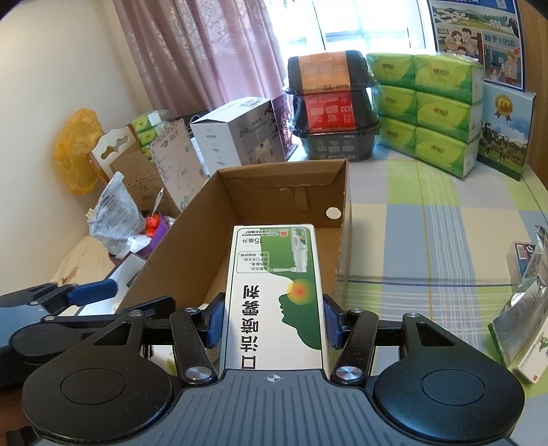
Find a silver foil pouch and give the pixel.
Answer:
(524,302)

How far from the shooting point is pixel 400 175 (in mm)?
487

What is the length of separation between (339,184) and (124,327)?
0.333 meters

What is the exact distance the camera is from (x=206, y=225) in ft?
1.218

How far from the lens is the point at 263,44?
3.901ft

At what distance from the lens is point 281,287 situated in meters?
0.116

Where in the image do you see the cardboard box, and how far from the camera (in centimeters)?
(192,240), 34.1 centimeters

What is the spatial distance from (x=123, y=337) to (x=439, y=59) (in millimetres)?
571

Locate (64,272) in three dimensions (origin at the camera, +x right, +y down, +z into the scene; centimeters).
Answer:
(-114.9, 19.8, 104.2)

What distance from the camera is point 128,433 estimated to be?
0.033 metres

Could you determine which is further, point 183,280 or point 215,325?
point 183,280

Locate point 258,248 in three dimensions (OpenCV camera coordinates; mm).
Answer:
(-8, 6, 132)

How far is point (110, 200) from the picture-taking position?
899 millimetres

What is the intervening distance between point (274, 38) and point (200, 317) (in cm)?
155.7

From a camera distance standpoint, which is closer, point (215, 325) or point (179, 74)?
point (215, 325)

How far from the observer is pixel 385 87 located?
0.471 m

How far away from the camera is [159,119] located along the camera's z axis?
119.3 centimetres

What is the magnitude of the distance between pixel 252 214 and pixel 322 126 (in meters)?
0.259

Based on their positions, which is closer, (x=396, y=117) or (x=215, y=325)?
(x=215, y=325)
